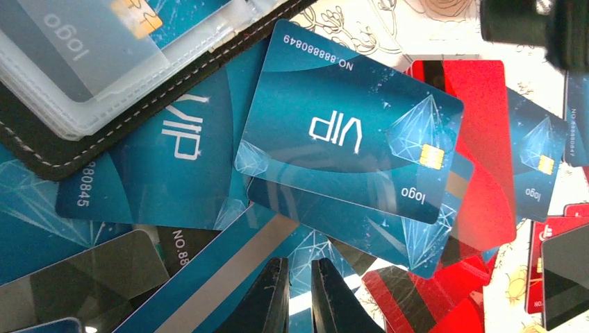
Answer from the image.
**If you read the image row by row starting at the top edge, which of the blue VIP card seen at x=350, y=133 or the red card seen at x=473, y=81 comes up first?**
the red card

**Poking the card holder seen at x=54, y=154 so it moves toward the image's vertical centre line: right or left side?**
left

**Were the photo reflected across its horizontal midline, where would the card holder seen at x=54, y=154 end up, right or left?**
left

**If the red card seen at x=473, y=81 were pushed straight away from the blue VIP card seen at x=350, y=133, which way would it move from the camera's view, left or right?**
right

**From the camera's view, which side of the blue VIP card seen at x=350, y=133 should I push, right or left, to slide it toward the red card seen at x=473, y=81?**
left

